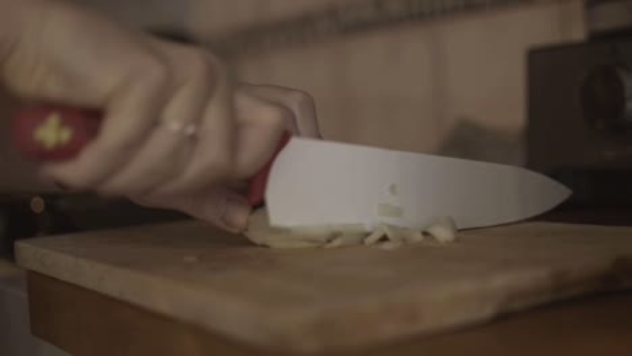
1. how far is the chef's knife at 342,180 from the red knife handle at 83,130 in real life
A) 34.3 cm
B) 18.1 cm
B
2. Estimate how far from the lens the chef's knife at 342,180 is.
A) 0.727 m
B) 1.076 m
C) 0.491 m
A
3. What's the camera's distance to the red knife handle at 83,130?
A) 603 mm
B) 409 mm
A
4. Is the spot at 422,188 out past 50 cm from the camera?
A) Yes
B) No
A
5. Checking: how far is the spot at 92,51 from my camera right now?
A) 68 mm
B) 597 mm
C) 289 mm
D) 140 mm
B
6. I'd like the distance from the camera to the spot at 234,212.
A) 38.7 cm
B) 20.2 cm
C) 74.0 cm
C
